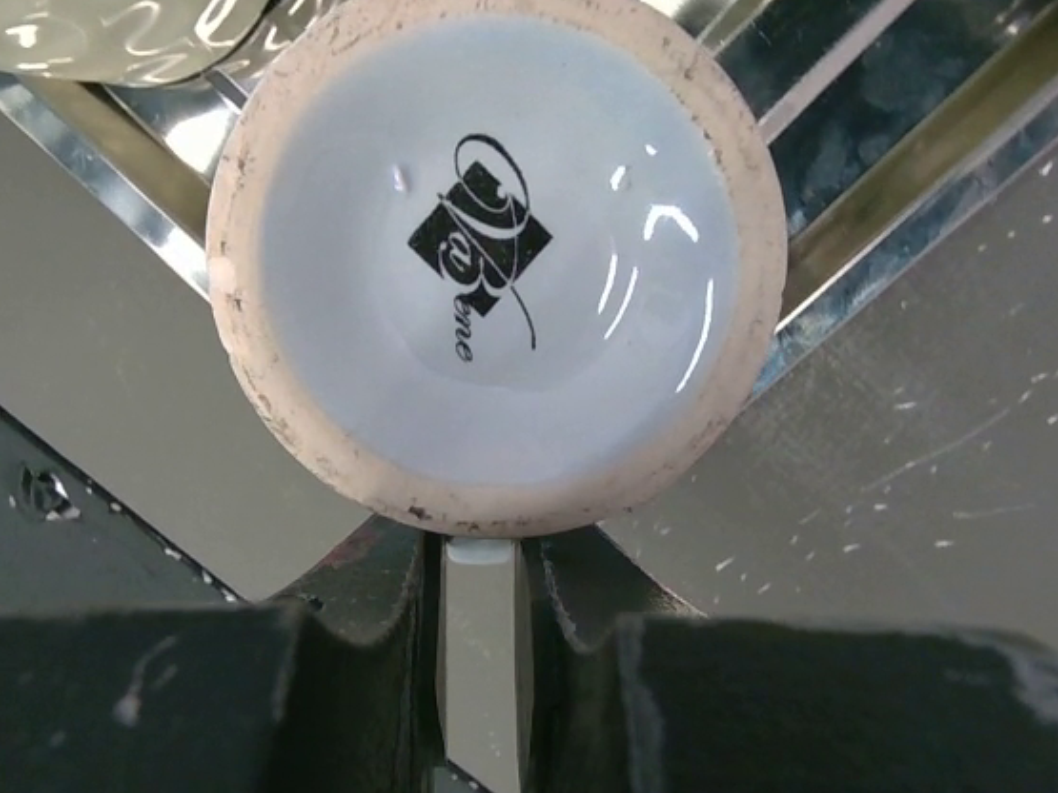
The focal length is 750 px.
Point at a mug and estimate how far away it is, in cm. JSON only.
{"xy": [498, 243], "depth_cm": 8.7}
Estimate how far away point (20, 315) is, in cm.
22.2
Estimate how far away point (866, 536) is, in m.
0.194
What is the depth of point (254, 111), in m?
0.081
